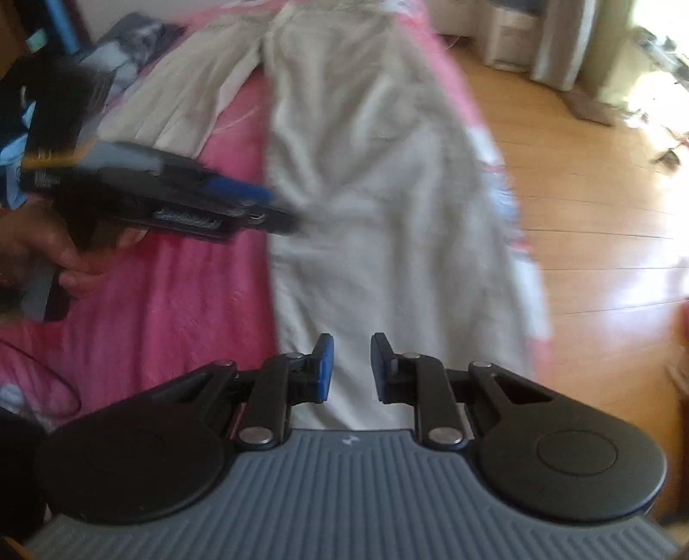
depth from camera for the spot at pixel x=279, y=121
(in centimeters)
Approximately 37.3 centimeters.
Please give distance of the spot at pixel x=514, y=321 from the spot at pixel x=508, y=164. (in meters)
roughly 0.929 meters
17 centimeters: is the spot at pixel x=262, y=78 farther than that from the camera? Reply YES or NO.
YES.
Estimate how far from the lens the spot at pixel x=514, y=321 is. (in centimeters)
25.7 centimeters or so.
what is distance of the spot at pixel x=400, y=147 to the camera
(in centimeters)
The spot at pixel x=400, y=147 sits about 35.0 centimeters away.
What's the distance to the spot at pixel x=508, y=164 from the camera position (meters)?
The spot at pixel x=508, y=164 sits about 0.984 meters away.
